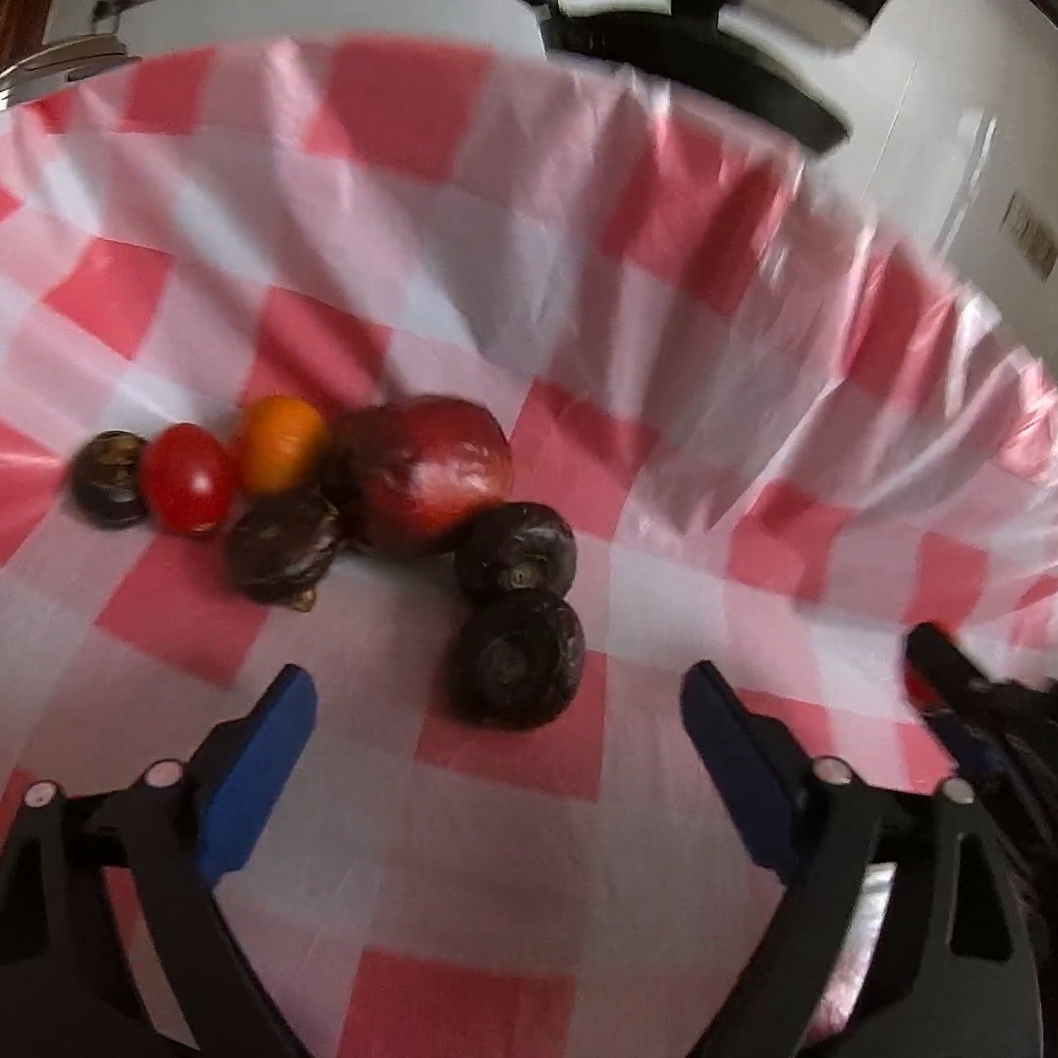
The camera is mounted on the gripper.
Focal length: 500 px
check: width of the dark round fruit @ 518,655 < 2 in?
yes
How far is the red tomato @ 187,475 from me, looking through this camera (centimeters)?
14.5 cm
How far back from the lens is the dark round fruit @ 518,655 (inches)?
5.6 in
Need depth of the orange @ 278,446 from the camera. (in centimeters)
16.2 cm
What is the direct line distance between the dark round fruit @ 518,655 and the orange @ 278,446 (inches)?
4.2 in
